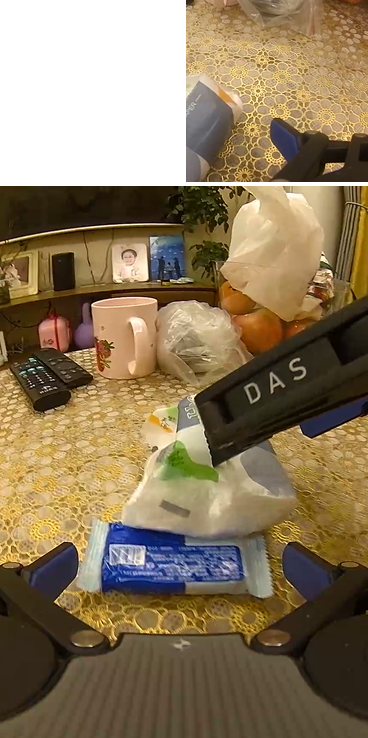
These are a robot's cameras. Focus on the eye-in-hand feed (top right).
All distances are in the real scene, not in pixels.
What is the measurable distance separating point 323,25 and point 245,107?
178mm

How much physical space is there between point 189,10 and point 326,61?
8.41 inches

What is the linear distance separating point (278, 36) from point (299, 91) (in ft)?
0.297

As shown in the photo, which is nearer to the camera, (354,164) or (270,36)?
(354,164)

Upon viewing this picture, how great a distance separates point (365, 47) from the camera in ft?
0.984

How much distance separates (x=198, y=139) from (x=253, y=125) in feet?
0.240

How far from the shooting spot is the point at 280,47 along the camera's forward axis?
0.906ft

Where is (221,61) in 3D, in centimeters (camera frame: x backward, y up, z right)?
(-25.1, 3.4, -6.4)

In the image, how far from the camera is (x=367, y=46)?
302 millimetres

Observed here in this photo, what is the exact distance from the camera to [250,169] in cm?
18.4

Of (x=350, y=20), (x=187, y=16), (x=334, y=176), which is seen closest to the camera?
(x=334, y=176)

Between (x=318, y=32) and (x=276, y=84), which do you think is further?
(x=318, y=32)

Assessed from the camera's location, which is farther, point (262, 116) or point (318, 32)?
point (318, 32)

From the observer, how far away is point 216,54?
0.257 metres

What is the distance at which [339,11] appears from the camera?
344 mm

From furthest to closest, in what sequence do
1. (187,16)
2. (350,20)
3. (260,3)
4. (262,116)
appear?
1. (350,20)
2. (187,16)
3. (260,3)
4. (262,116)

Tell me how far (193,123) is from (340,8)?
1.016 ft

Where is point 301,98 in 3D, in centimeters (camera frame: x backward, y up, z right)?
(-23.5, -0.8, 2.6)

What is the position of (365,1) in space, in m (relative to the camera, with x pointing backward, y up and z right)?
(-0.345, 0.145, 0.163)

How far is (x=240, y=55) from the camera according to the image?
0.260 metres

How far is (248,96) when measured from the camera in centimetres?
22.8

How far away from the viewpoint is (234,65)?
0.250 m

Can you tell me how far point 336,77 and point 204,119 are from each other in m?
0.166
